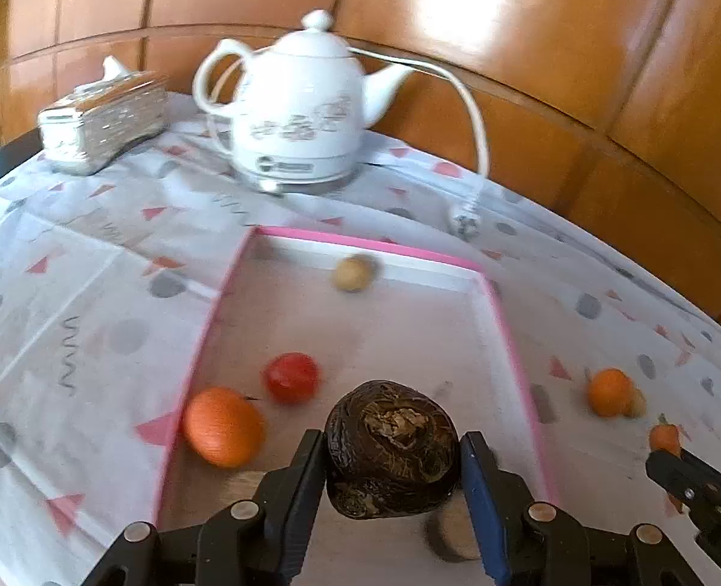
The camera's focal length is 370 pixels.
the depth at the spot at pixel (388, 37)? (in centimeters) approx. 40.5cm
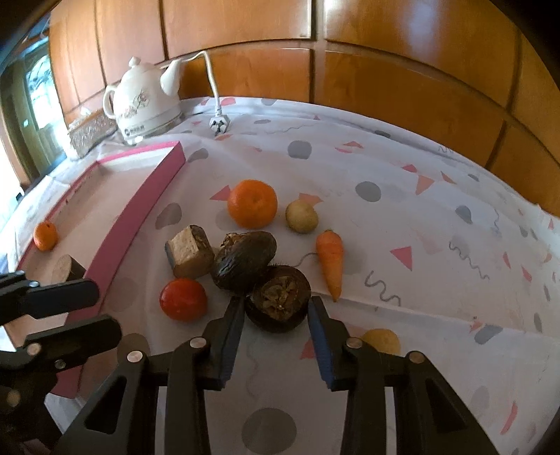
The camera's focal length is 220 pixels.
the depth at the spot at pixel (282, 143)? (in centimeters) approx. 26.4cm
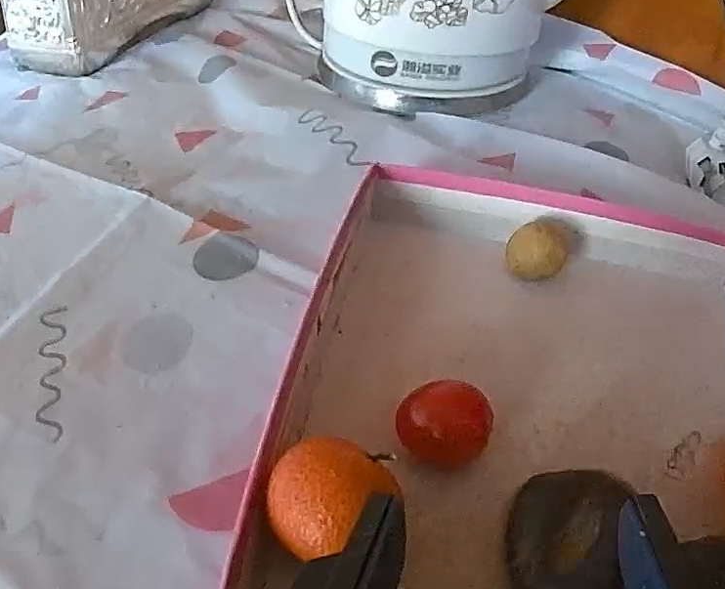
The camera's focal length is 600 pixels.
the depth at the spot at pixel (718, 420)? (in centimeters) approx. 20.5cm
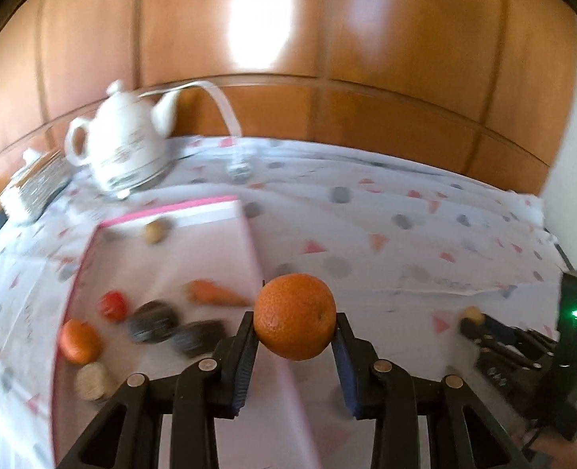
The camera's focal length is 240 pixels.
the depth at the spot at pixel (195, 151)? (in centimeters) approx. 43.9cm
